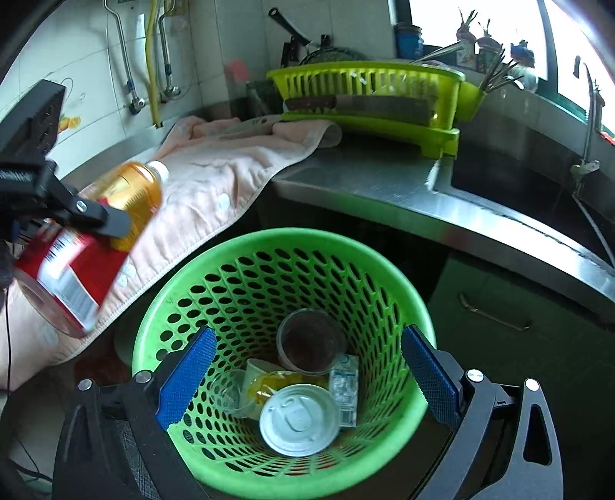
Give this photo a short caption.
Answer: Sorting empty containers into a green basket
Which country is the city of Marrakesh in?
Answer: Morocco
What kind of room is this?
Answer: A kitchen
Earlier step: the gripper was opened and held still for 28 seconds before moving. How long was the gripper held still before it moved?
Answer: It was held still for 28 seconds.
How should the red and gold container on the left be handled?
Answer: Grip it gently to avoid crushing it
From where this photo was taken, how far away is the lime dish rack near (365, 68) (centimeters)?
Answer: 31.3 cm.
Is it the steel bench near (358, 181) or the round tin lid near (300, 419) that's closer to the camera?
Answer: The round tin lid.
